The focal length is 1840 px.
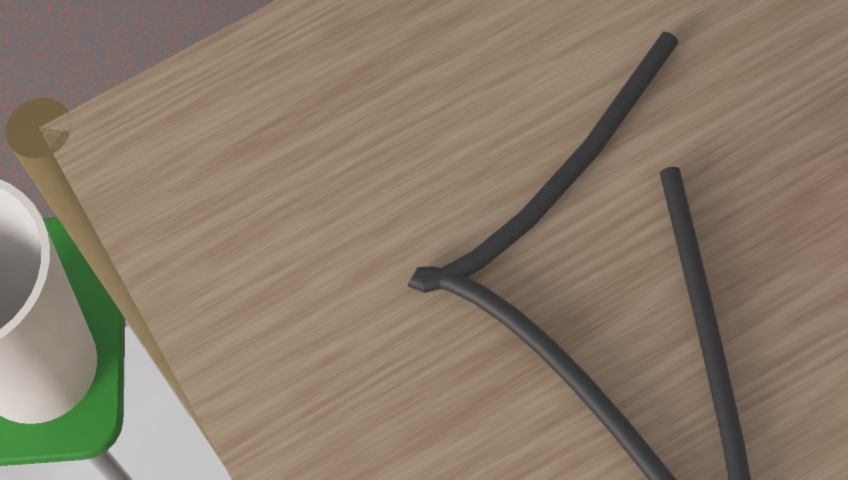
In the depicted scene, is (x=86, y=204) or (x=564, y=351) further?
(x=86, y=204)

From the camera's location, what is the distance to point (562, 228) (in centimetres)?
50.8

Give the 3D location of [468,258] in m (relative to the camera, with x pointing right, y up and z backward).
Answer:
(0.012, -0.005, -0.500)

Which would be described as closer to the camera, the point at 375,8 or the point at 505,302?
the point at 505,302

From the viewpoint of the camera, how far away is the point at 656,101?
20.49 inches

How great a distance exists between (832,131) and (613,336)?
0.282 feet

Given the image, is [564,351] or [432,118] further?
[432,118]

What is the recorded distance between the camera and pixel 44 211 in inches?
76.44

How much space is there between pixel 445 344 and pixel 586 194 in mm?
58

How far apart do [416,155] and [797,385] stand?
0.405 ft

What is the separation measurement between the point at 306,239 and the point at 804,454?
0.15 m

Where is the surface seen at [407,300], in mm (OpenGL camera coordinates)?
(-5, -17, -503)

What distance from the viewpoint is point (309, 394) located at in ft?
1.62

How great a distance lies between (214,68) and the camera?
538 mm

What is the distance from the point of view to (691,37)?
1.731 feet

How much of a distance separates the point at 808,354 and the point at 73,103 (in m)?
1.59

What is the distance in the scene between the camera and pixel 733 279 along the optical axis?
0.50 meters

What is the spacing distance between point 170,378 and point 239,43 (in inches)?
8.24

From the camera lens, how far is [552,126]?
520 mm

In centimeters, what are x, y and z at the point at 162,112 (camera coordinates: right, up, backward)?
(-7.6, 3.7, -53.3)

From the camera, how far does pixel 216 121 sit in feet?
1.74
